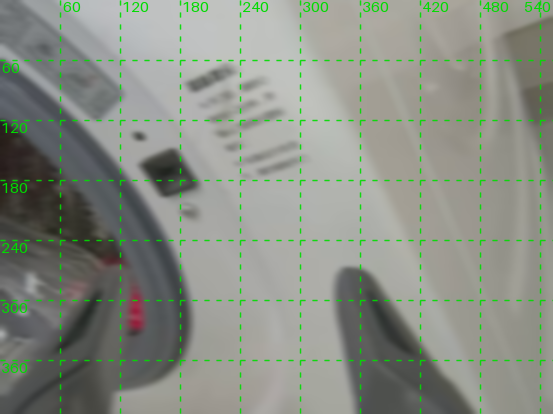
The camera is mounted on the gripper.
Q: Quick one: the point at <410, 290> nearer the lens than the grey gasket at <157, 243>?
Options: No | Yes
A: Yes
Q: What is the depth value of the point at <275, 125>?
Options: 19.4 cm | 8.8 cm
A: 19.4 cm
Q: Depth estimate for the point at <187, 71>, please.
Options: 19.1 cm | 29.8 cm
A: 19.1 cm
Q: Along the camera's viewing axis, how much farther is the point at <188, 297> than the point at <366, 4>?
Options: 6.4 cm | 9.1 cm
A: 9.1 cm
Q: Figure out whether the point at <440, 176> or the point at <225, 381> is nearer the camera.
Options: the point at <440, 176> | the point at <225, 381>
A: the point at <440, 176>
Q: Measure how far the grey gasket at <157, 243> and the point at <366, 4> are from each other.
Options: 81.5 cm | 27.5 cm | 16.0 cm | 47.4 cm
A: 16.0 cm
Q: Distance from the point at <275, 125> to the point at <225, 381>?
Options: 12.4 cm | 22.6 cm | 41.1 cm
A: 22.6 cm
